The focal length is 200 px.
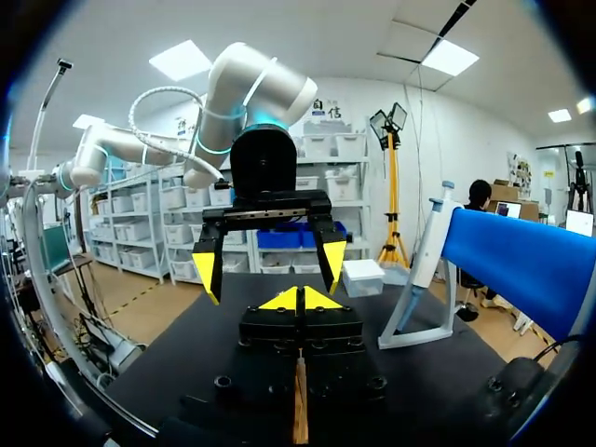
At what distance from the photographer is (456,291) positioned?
152.5cm

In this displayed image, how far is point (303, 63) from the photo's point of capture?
1.84 m

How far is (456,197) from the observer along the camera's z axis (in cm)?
220.8

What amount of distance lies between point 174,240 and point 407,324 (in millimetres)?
2353

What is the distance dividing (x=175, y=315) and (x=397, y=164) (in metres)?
2.98

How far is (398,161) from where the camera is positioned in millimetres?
2217

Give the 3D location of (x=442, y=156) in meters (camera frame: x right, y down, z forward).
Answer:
(1.996, -0.855, 2.168)

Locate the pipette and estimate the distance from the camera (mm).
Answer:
(424, 265), 213 mm

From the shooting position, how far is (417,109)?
2.11 meters

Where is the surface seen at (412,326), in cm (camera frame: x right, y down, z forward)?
(24.1, 23.9, 33.2)

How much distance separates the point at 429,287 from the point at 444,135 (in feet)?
6.94

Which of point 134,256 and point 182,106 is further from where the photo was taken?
point 182,106

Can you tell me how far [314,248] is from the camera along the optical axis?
5.922 feet

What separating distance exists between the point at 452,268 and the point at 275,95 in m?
0.40

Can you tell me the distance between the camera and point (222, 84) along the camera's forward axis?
23.6 cm

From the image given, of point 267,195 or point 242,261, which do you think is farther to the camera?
point 242,261

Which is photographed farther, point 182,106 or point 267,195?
point 182,106

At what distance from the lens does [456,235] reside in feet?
0.62
